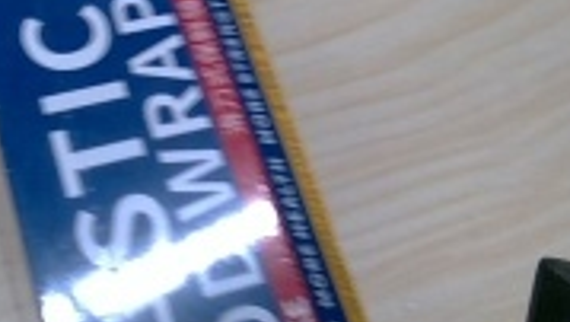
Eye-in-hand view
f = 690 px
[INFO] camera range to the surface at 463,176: 20.0cm
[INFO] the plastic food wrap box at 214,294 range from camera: 10.2cm
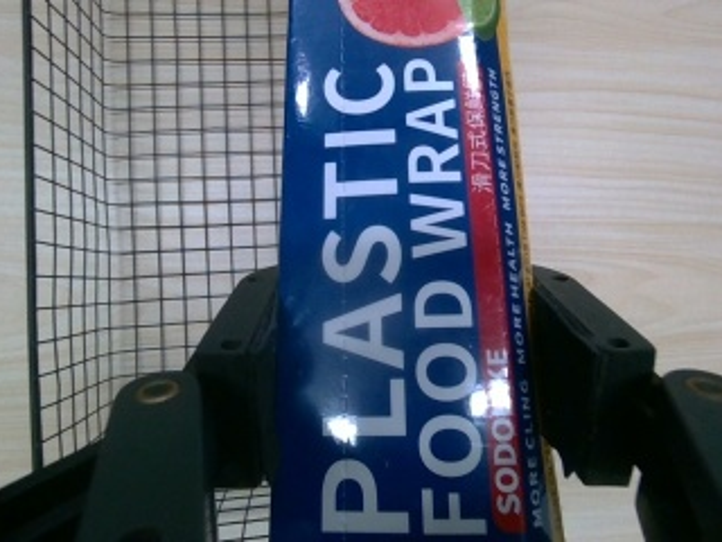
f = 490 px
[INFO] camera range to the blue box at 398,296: 8.0cm
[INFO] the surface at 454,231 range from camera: 8.2cm
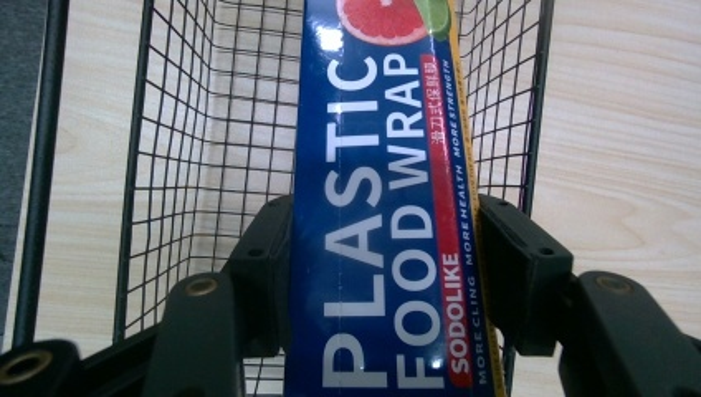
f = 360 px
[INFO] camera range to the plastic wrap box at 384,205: 8.1cm
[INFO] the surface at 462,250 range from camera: 7.9cm
